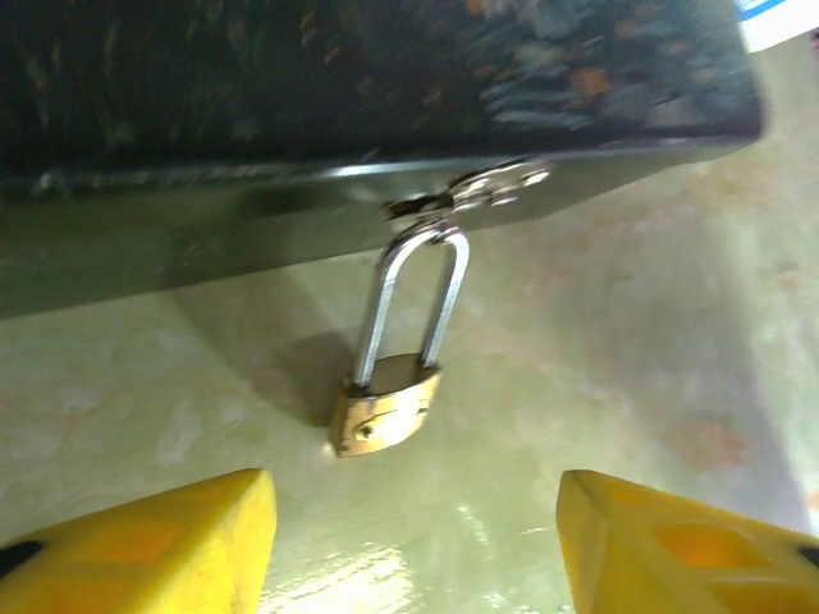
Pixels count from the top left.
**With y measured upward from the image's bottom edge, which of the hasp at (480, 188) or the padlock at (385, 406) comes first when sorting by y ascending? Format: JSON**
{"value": "the padlock"}

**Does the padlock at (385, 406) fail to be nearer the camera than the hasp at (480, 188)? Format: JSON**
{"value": "yes"}

